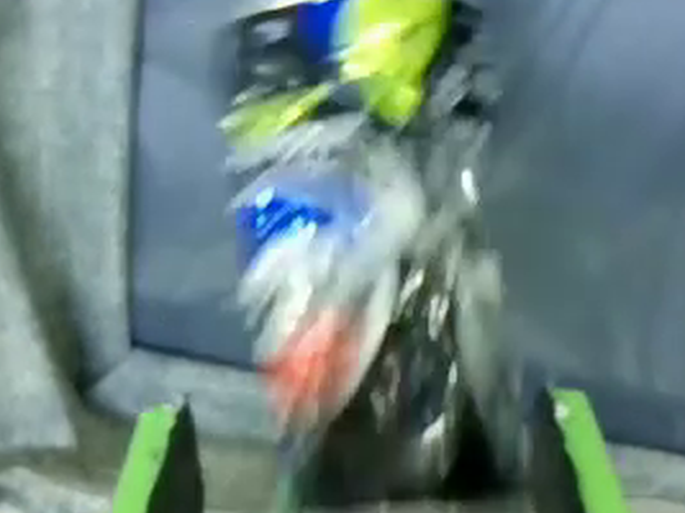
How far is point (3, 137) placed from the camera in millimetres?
282

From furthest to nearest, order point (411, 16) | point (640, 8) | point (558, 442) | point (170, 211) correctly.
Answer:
point (170, 211)
point (640, 8)
point (411, 16)
point (558, 442)

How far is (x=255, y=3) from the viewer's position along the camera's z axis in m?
0.282

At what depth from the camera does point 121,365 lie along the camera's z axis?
0.329 meters

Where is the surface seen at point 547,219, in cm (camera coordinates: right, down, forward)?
(6.4, -1.1, 28.7)

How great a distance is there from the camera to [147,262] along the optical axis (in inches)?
12.51

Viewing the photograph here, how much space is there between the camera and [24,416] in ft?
0.974

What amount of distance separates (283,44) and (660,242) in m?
0.131

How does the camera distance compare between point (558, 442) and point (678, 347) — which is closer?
point (558, 442)

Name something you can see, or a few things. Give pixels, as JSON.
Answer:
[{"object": "can", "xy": [357, 262]}]

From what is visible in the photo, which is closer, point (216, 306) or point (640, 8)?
point (640, 8)

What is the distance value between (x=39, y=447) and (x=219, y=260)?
0.088 meters

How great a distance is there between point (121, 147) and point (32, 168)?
0.030 metres

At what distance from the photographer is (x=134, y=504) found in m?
0.120

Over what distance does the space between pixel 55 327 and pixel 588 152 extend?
182 mm

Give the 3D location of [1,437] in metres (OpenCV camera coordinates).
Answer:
(-0.111, 0.060, 0.290)

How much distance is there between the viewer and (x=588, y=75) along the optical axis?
0.269 metres

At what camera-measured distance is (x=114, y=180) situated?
30.6 centimetres
